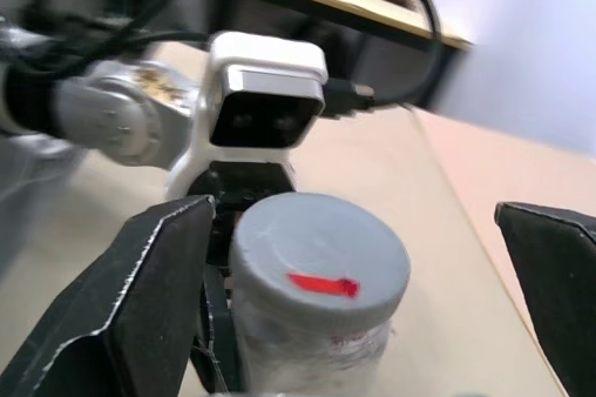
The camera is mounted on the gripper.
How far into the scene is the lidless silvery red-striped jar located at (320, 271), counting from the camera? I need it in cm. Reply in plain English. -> The lidless silvery red-striped jar located at (320, 271) has a depth from the camera of 13cm.
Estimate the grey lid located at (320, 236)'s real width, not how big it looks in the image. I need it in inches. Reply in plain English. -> The estimated width of the grey lid located at (320, 236) is 2in.
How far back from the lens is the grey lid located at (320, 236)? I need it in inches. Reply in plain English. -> Along the camera's viewing axis, the grey lid located at (320, 236) is 6in out.
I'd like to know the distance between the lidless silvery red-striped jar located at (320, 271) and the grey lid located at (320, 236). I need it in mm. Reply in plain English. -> The actual distance between the lidless silvery red-striped jar located at (320, 271) and the grey lid located at (320, 236) is close to 13mm.
